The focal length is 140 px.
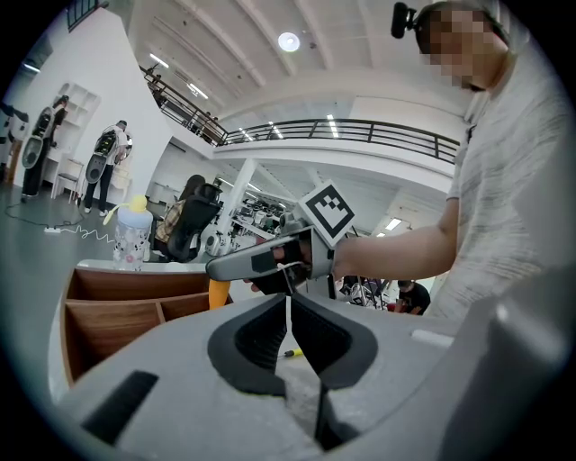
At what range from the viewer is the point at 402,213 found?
2.959m

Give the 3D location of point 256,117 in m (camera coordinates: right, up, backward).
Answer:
(-1.099, 3.727, -3.872)

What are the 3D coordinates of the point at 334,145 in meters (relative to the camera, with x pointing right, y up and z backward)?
(0.809, 1.442, -2.157)

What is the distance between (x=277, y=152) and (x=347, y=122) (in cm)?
171.6

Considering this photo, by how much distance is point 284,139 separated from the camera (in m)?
3.077

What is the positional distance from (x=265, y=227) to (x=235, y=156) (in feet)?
8.072

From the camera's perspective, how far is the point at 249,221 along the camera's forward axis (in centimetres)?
333.4

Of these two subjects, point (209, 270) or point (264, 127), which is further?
point (264, 127)

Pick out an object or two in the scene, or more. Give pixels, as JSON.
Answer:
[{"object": "wooden container", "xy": [118, 315]}]

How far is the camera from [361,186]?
2.962 m

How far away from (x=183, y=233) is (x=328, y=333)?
1441mm

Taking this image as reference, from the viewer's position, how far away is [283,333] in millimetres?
96

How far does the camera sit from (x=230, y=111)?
4119mm

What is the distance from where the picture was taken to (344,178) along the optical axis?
3.009 meters

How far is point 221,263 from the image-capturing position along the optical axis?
0.137 meters

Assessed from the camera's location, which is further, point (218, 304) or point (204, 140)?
point (204, 140)

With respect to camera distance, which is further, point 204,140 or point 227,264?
point 204,140

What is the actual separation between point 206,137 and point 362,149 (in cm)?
528.5
